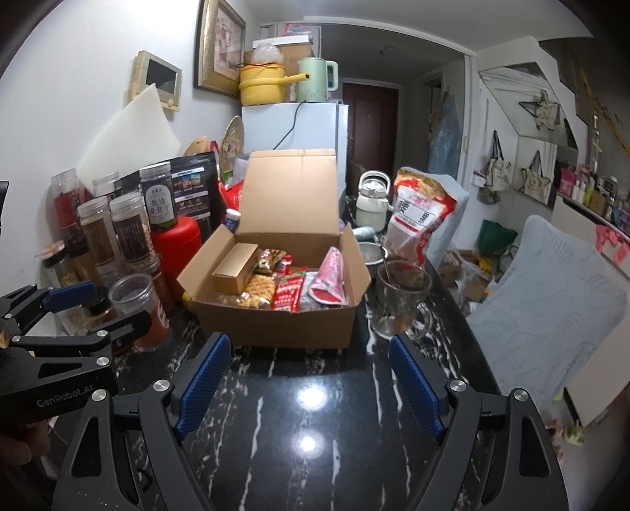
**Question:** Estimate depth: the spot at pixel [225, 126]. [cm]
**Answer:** 98.8 centimeters

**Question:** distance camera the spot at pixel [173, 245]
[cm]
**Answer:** 38.0 centimeters

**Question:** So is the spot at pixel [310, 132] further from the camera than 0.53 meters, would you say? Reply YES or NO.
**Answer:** YES

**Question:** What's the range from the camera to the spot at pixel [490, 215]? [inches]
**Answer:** 69.7 inches

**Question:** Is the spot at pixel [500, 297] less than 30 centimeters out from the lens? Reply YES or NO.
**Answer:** NO

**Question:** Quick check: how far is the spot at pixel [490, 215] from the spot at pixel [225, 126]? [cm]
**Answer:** 225.1 centimeters

